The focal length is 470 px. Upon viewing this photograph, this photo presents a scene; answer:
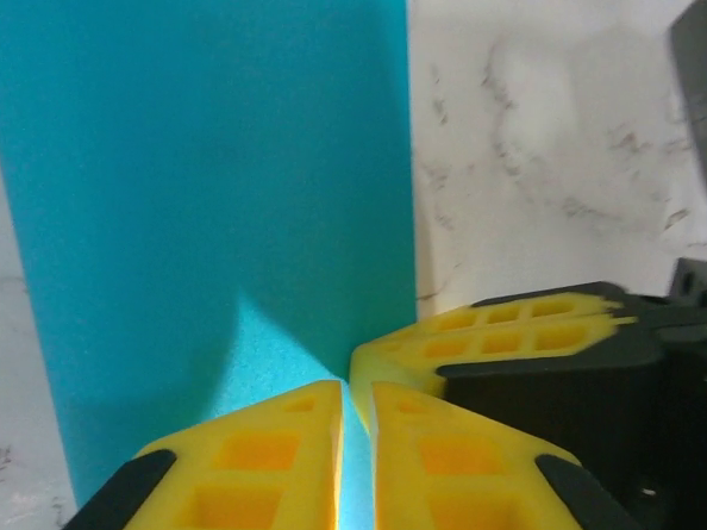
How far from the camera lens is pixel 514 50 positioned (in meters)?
0.130

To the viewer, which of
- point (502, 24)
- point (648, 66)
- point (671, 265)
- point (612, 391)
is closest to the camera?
point (612, 391)

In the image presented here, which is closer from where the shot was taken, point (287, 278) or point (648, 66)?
point (287, 278)

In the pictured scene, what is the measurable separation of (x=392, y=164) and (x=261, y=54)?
0.041 m

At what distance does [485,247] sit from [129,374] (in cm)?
10.1

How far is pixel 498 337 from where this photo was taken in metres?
0.103

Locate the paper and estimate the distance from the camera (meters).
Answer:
[199,179], 0.100 meters

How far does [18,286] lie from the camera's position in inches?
3.53

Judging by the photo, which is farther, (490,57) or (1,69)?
(490,57)

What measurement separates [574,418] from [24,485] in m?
0.111

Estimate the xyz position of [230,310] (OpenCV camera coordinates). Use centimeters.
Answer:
(-2.9, 1.1, 10.9)

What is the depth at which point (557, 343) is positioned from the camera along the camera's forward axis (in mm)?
96

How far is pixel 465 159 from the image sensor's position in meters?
0.130

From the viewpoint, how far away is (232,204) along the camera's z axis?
0.342 feet

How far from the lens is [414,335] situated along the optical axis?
0.122m

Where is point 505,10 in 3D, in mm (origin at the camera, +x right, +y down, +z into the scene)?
(42, -70, 126)

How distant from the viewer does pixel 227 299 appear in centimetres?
10.8
